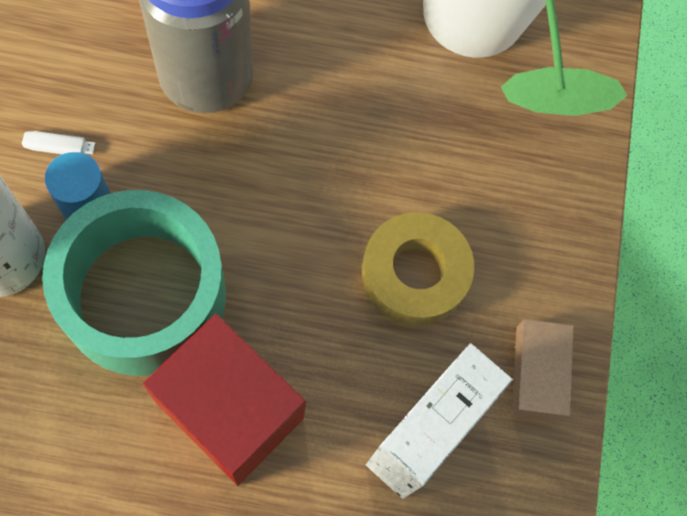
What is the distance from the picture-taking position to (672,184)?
132.5 cm

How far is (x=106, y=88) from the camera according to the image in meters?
0.610

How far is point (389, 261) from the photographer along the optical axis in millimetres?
564

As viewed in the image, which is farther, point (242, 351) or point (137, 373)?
point (137, 373)

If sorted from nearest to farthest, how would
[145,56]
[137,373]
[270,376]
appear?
[270,376] → [137,373] → [145,56]

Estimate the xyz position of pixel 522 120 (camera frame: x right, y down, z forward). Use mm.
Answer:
(118, -90, 621)

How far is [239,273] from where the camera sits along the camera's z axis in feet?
1.888

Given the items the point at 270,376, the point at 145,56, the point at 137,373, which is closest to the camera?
the point at 270,376

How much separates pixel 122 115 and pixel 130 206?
97mm

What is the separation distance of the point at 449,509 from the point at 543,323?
0.397 feet

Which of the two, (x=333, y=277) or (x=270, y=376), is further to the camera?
(x=333, y=277)

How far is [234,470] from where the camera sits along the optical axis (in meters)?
0.479

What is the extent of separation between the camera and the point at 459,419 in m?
0.470

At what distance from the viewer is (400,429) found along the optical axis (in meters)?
0.467

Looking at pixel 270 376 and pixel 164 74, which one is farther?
pixel 164 74

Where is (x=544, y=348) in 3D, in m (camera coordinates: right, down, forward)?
(0.118, 0.053, 0.553)

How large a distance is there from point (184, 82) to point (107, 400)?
0.194 m

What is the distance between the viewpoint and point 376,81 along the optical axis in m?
0.624

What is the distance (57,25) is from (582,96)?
363 millimetres

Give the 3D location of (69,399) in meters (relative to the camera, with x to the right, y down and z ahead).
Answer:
(-0.159, 0.082, 0.545)

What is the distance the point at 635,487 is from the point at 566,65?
0.723 meters

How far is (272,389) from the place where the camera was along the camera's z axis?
0.493 meters

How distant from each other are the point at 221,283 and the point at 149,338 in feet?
0.166
